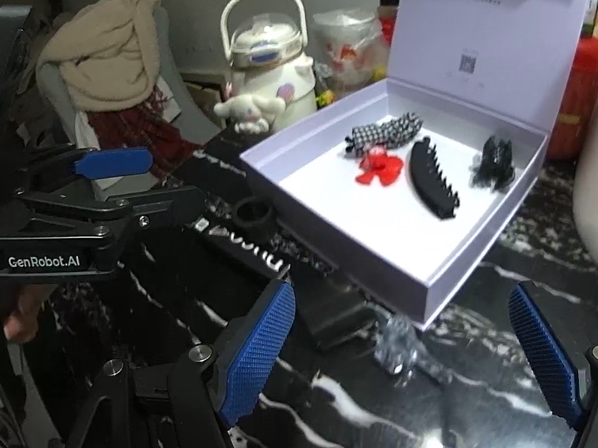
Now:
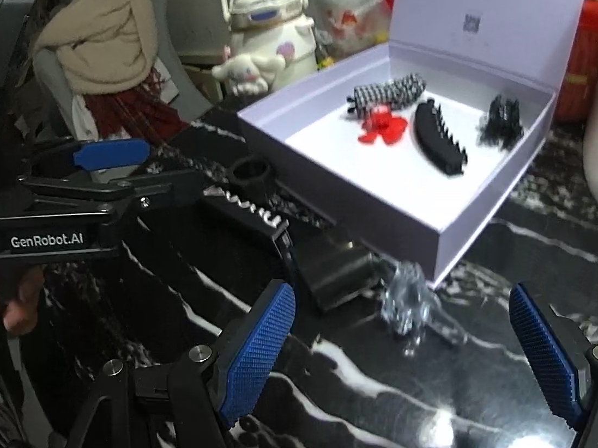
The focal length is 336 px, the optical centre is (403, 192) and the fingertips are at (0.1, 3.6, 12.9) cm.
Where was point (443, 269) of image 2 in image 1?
[433, 311]
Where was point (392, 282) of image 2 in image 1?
[385, 330]
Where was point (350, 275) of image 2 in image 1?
[347, 319]
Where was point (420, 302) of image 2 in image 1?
[409, 348]
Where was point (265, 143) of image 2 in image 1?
[265, 186]
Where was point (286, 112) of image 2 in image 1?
[286, 152]
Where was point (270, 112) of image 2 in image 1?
[270, 153]
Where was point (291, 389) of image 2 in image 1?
[294, 418]
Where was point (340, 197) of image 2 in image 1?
[338, 243]
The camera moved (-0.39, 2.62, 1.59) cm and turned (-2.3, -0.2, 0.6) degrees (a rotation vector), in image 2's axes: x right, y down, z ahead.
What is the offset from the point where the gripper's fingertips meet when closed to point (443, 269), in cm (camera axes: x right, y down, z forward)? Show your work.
Same point in image 1: (433, 311)
Lens distortion: too large to triangulate
Depth by eye ≈ 22.2 cm
Right of the camera = (x − centre x) × depth ÷ focal length = (443 − 403) × 22.2 ÷ 336 = 2.6 cm
Down from the camera = (y − centre y) × depth ÷ focal length = (269 − 192) × 22.2 ÷ 336 = 5.1 cm
Offset = (right, down, depth) − fingertips = (2.6, 5.1, 22.2) − (0.1, 3.6, 12.9) = (2.5, 1.5, 9.3) cm
Between the fingers? no
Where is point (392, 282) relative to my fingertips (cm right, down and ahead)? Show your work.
Same point in image 1: (385, 330)
Lens distortion: too large to triangulate
Depth by eye ≈ 19.4 cm
Right of the camera = (x − centre x) × depth ÷ focal length = (392 − 403) × 19.4 ÷ 336 = -0.6 cm
Down from the camera = (y − centre y) × depth ÷ focal length = (282 − 192) × 19.4 ÷ 336 = 5.2 cm
Offset = (right, down, depth) − fingertips = (-0.6, 5.2, 19.4) − (0.1, 3.6, 12.9) = (-0.7, 1.6, 6.5) cm
Between the fingers? no
